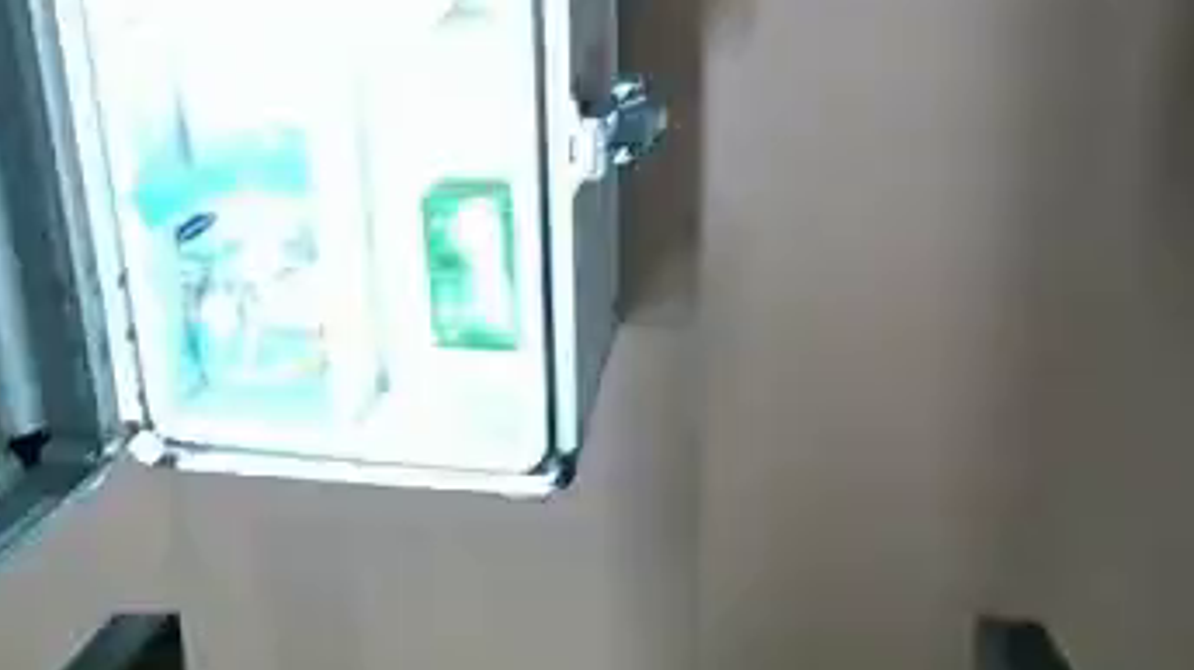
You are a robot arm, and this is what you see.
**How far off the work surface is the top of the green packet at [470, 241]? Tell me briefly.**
It reaches 0.102 meters.

